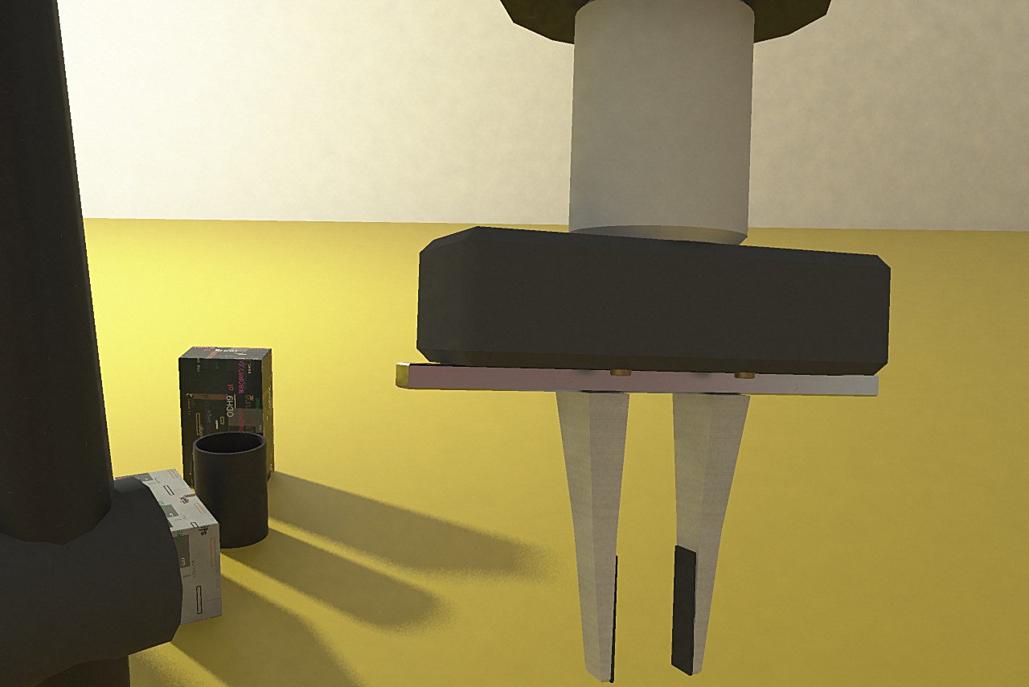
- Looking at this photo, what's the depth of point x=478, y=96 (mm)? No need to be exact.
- 4076 millimeters
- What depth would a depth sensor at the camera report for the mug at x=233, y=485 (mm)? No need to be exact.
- 1135 millimeters
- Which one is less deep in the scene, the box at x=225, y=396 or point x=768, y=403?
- The box at x=225, y=396
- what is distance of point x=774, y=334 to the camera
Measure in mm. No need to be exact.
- 256 millimeters
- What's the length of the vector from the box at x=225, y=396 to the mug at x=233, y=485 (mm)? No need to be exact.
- 197 millimeters
